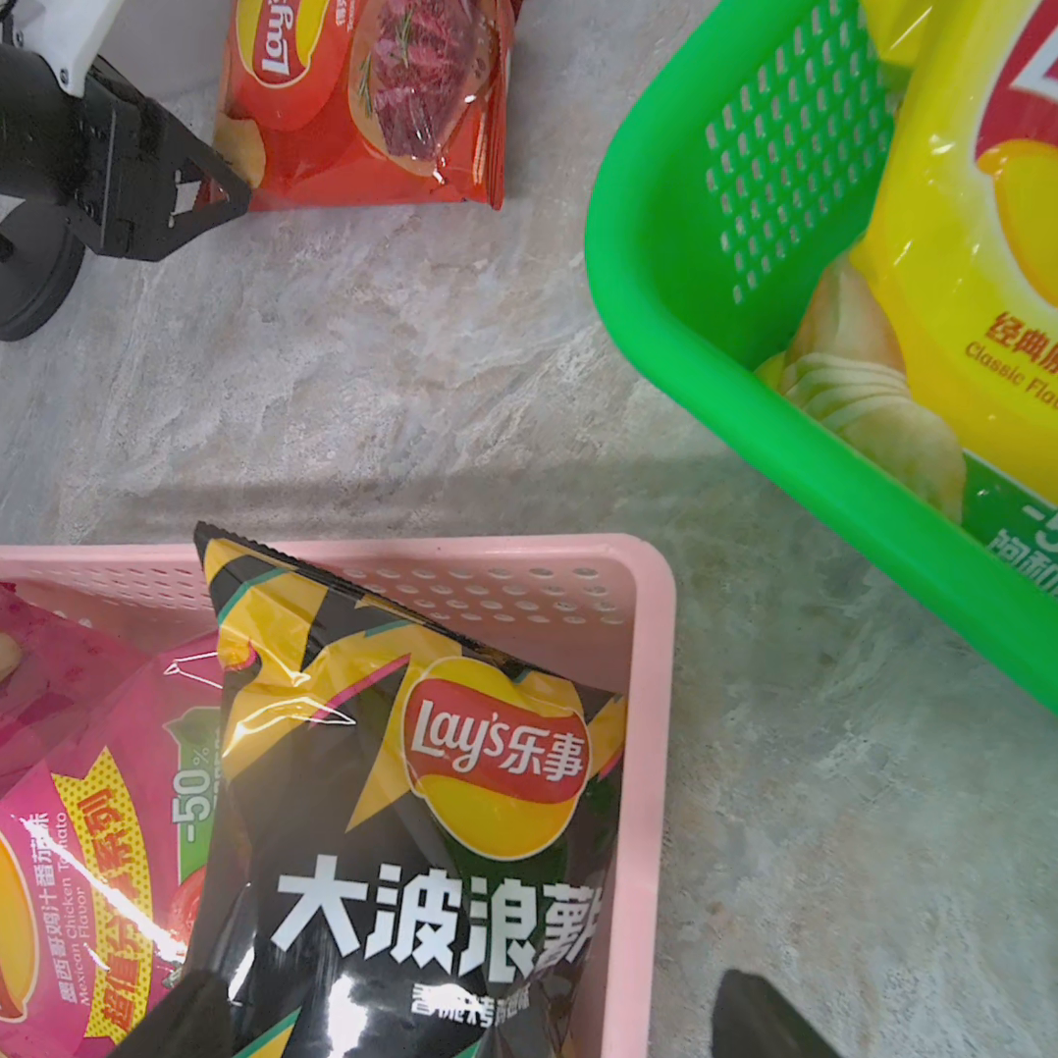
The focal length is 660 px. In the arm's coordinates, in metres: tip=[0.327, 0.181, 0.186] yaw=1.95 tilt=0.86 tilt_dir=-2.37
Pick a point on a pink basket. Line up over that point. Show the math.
Pink basket: pixel (567, 599)
Where the gripper would land: (617, 932)
Offset right in the picture ≈ -0.018 m
Offset up in the picture ≈ 0.098 m
Picture right, in the arm's axes = (cos(yaw), sin(yaw)) = (cos(1.95), sin(1.95)) = (-0.370, 0.929)
Picture up, in the arm's axes = (-sin(yaw), cos(yaw)) = (-0.929, -0.370)
Move = offset right × picture right + offset up × picture up = -0.018 × (-0.370, 0.929) + 0.098 × (-0.929, -0.370) = (-0.084, -0.053) m
Goal = tip + move = (0.327, 0.181) + (-0.084, -0.053) = (0.243, 0.128) m
Distance to move = √((-0.084)² + (-0.053)²) = 0.099 m
Lined up to begin with (within 0.02 m)? 0.099 ≥ 0.02, so no
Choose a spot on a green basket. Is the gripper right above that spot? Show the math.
Green basket: pixel (744, 165)
Where the gripper would land: (617, 932)
Offset right in the picture ≈ 0.055 m
Offset up in the picture ≈ 0.228 m
Picture right, in the arm's axes = (cos(yaw), sin(yaw)) = (cos(1.95), sin(1.95)) = (-0.370, 0.929)
Picture up, in the arm's axes = (-sin(yaw), cos(yaw)) = (-0.929, -0.370)
Move = offset right × picture right + offset up × picture up = 0.055 × (-0.370, 0.929) + 0.228 × (-0.929, -0.370) = (-0.232, -0.033) m
Goal = tip + move = (0.327, 0.181) + (-0.232, -0.033) = (0.095, 0.148) m
Distance to move = √((-0.232)² + (-0.033)²) = 0.234 m
Lined up (within 0.02 m)? 0.234 ≥ 0.02, so no
